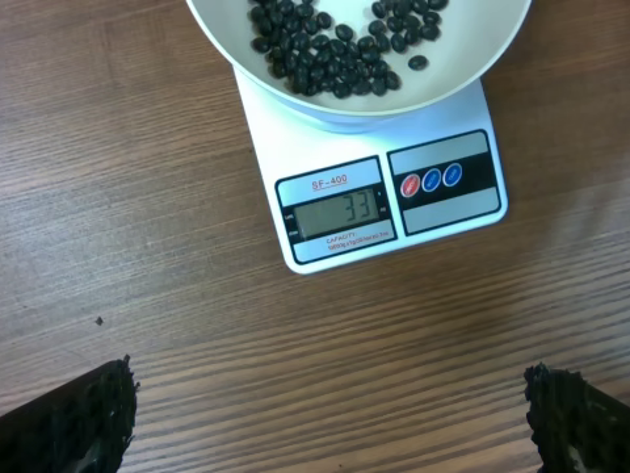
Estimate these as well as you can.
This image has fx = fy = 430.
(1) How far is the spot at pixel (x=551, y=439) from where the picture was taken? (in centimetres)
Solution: 8.8
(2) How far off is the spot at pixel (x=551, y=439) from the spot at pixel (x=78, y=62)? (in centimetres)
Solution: 32.7
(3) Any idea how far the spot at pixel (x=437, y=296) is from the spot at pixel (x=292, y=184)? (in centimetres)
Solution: 12.5
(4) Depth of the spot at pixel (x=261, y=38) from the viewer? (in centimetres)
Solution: 24.4
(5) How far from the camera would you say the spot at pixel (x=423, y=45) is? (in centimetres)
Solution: 25.0
